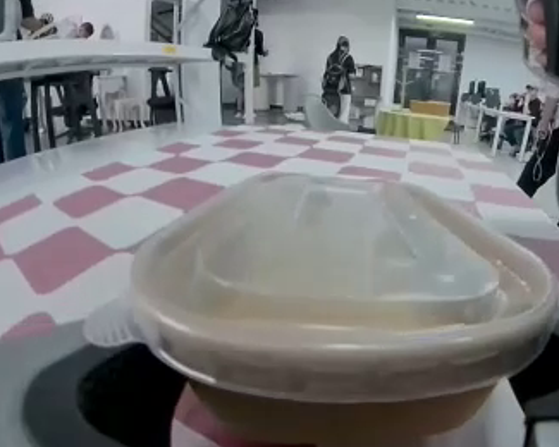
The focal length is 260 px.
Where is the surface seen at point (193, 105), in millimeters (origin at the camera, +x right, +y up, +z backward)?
(-676, 850, -1857)

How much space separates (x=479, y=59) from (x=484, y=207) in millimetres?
6039

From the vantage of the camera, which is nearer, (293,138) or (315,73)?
(293,138)

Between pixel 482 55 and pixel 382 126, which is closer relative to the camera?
pixel 382 126

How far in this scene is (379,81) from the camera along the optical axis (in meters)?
4.256

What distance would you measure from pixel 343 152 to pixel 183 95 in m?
1.734

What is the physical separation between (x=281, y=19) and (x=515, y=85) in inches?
202.21

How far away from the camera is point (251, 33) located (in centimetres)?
129.8

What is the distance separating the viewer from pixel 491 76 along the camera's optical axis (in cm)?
360.3

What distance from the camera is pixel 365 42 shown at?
3.963 metres

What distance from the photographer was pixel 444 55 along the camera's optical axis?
12.689 ft

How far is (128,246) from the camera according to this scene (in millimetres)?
219

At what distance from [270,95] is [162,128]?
12.907 feet

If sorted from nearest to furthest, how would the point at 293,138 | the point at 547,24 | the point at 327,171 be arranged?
the point at 547,24
the point at 327,171
the point at 293,138

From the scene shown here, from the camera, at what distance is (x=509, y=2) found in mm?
2472

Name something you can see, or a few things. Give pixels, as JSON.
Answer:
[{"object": "checked table", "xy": [11, 246]}, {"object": "container", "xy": [341, 286]}]

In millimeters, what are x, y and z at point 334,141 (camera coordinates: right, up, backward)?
(115, 177, -535)

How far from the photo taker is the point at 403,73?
14.221 ft
